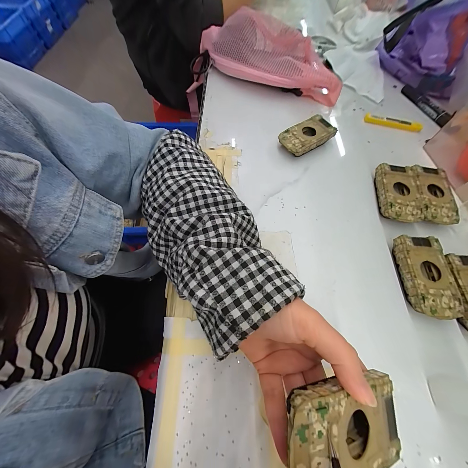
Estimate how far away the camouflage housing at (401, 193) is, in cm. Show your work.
Edges: (398, 166), (398, 221)
True span across the view ≈ 8.3 cm
Span in pixels = 221 - 166 = 55 px
Focal length ≈ 200 px
Depth = focal length × true span / span in pixels = 200 × 8.3 / 55 = 30.2 cm
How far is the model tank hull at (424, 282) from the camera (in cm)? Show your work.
Edges: (414, 236), (441, 319)
True span across the view ≈ 10.8 cm
Span in pixels = √((441 - 414)² + (319 - 236)²) = 87 px
Depth = focal length × true span / span in pixels = 200 × 10.8 / 87 = 24.8 cm
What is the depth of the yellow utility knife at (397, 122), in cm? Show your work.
Edges: (363, 117), (422, 128)
True span across the view ≈ 11.3 cm
Span in pixels = √((422 - 363)² + (128 - 117)²) = 60 px
Depth = focal length × true span / span in pixels = 200 × 11.3 / 60 = 37.7 cm
